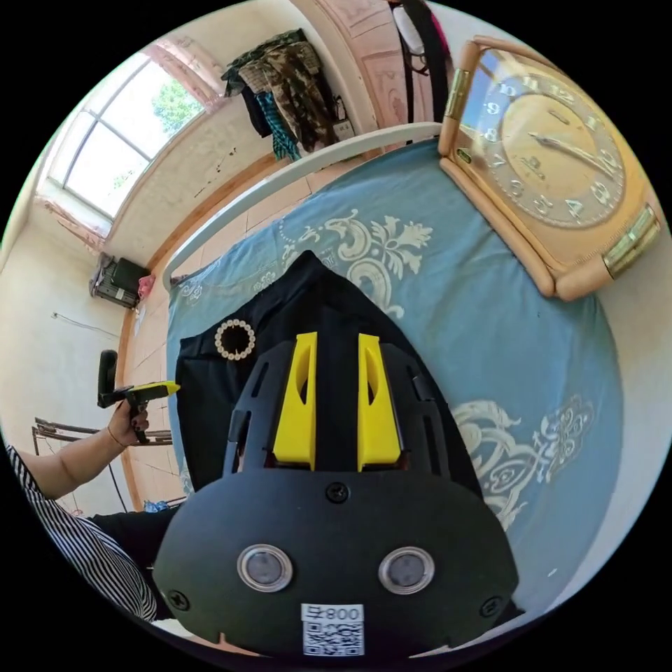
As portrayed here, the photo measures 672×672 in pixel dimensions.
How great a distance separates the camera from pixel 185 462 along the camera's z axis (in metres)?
0.38

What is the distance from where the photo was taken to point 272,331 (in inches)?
12.36

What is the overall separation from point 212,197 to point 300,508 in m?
3.16

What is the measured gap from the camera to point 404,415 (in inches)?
2.84

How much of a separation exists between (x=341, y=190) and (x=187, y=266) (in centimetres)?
226.4

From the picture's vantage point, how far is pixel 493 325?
21.7cm

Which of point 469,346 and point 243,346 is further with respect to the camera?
point 243,346

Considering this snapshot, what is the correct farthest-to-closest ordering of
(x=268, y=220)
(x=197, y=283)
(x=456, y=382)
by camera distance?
1. (x=268, y=220)
2. (x=197, y=283)
3. (x=456, y=382)

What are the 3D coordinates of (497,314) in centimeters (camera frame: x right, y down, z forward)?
(22.8, -4.1, 21.7)

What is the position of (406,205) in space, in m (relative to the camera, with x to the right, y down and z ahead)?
(0.135, -0.255, 0.297)

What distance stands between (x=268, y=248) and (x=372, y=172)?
0.29m

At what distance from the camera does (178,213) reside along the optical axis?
1.89m

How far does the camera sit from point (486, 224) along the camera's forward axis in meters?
0.24

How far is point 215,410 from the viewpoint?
33.9 centimetres

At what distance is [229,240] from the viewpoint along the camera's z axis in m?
1.53

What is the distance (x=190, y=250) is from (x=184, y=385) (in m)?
0.34

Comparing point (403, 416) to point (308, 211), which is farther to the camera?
point (308, 211)

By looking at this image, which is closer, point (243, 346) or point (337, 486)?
point (337, 486)

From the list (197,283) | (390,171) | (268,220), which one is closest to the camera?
(390,171)

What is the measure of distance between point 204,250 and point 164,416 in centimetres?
167.0

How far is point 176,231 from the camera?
2.10 meters

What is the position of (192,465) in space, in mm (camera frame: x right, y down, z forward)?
(-336, 289, 344)

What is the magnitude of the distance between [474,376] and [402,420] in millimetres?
215
